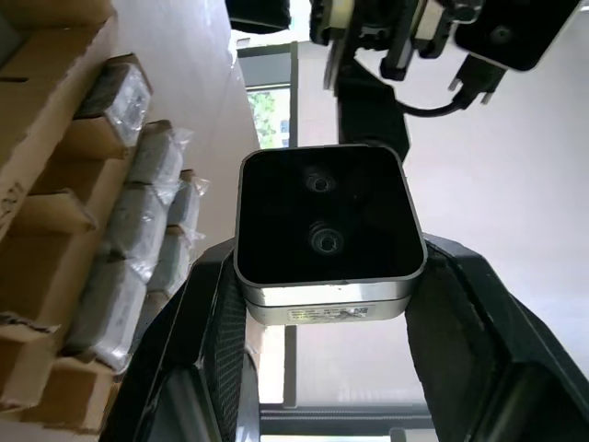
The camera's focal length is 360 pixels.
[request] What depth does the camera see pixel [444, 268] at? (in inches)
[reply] 3.0 inches
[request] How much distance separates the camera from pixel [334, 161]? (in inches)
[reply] 4.1 inches
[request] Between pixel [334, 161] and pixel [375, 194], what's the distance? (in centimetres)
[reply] 1.6 centimetres
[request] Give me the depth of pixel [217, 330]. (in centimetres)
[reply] 6.5 centimetres
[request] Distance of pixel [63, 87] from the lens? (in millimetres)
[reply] 175 millimetres
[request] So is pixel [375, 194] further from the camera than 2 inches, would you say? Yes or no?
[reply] Yes
